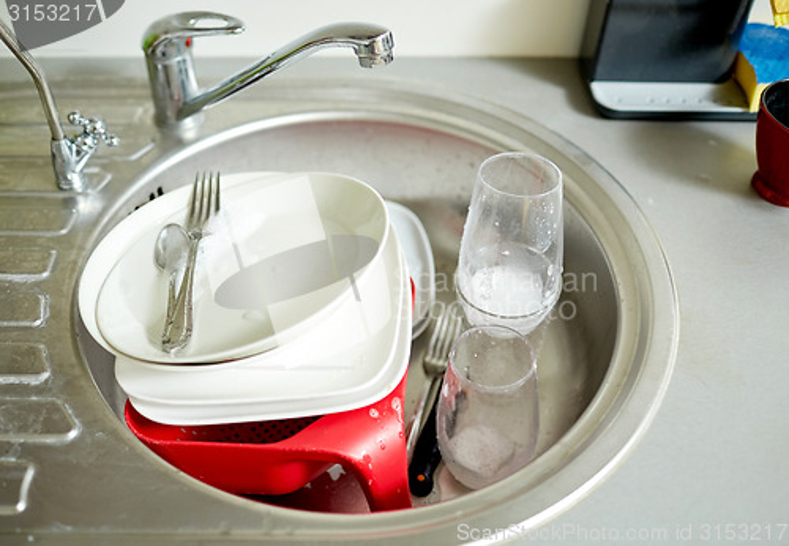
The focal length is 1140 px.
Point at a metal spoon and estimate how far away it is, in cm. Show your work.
Pixel: (171, 258)
Edges: (166, 322), (172, 224)
Size in the image = √((172 - 166)² + (322 - 224)²) = 98 px
Actual size ≈ 7.6 cm
Distance from the camera = focal length × actual size / size in the image = 1140 × 7.6 / 98 = 88.4 cm
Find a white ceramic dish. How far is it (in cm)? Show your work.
Pixel: (242, 265)
Edges: (84, 316), (387, 221)
Size in the image = √((387 - 84)² + (316 - 221)²) = 318 px
Actual size ≈ 24.8 cm
Distance from the camera = focal length × actual size / size in the image = 1140 × 24.8 / 318 = 88.9 cm
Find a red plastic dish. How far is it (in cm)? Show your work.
Pixel: (292, 452)
Edges: (131, 430), (406, 455)
Size in the image = √((406 - 131)² + (455 - 430)²) = 276 px
Actual size ≈ 19.2 cm
Distance from the camera = focal length × actual size / size in the image = 1140 × 19.2 / 276 = 79.3 cm
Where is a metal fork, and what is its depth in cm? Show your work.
Pixel: (196, 234)
Edges: (171, 352), (209, 174)
Size in the image = √((209 - 171)² + (352 - 174)²) = 182 px
Actual size ≈ 14.4 cm
Distance from the camera = focal length × actual size / size in the image = 1140 × 14.4 / 182 = 90.2 cm
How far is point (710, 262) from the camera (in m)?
0.91
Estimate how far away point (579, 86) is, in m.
1.08
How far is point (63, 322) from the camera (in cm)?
85.3
